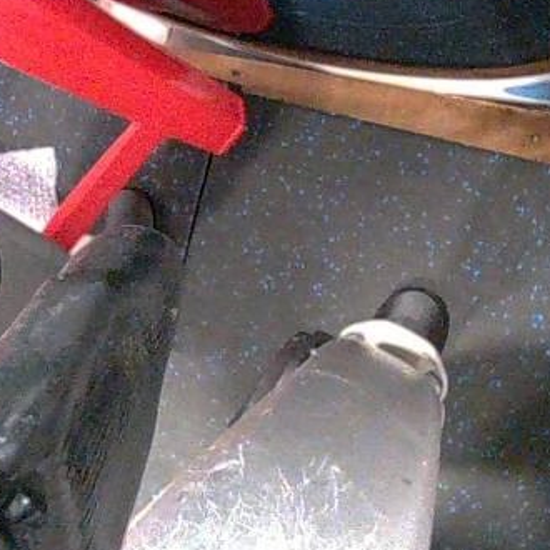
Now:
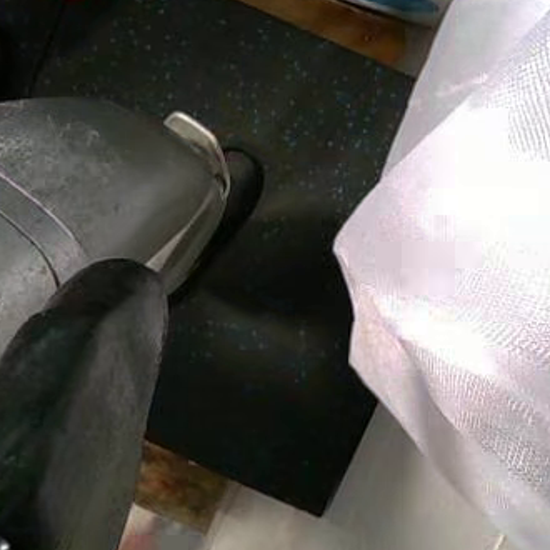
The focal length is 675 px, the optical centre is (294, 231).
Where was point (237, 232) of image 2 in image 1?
hidden
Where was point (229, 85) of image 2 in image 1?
[393, 219]
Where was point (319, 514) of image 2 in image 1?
out of view
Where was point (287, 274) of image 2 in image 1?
[492, 420]
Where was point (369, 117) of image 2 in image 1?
out of view
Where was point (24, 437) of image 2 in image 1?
on the gripper
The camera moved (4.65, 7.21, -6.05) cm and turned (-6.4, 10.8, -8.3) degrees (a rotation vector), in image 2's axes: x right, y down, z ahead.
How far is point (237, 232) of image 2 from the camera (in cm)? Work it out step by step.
In image 1: hidden, so can't triangulate
Depth by eye ≈ 70.7 cm
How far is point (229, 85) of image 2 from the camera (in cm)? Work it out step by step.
In image 1: (393, 219)
Lens distortion: small
Corrected for the turn = (393, 219) rotated by (6.4, -10.8, 8.3) degrees = (272, 149)
Shift in y = 149 - 85 = 64 px
Pixels from centre = 149 - 231 = -82 px
Depth = (focal length · move down - pixels from centre · move ahead) / shift = (675 · 7.21 - (-82) · (-6.05)) / 64 = (4866.75 - 496.1) / 64 = 4370.65 / 64 = 68.3 cm
